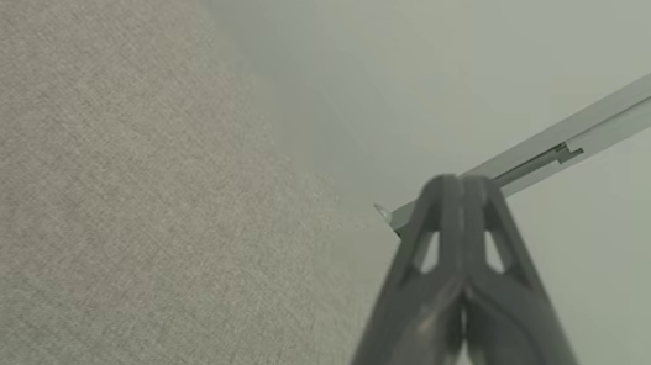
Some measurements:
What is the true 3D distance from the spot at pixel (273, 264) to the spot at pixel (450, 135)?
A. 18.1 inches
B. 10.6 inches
A
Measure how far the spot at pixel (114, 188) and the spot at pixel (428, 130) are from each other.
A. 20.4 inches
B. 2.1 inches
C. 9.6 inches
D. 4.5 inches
A
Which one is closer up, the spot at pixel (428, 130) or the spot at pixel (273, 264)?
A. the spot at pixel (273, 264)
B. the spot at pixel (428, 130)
A
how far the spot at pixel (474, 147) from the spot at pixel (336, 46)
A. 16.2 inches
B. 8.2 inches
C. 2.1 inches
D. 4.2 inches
B
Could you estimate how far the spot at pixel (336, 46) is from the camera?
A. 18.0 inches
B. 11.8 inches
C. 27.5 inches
C
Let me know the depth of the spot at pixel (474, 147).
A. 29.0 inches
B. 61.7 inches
A
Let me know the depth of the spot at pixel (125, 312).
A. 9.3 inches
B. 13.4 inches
A
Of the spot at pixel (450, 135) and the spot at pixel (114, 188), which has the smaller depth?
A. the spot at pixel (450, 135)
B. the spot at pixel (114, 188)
B
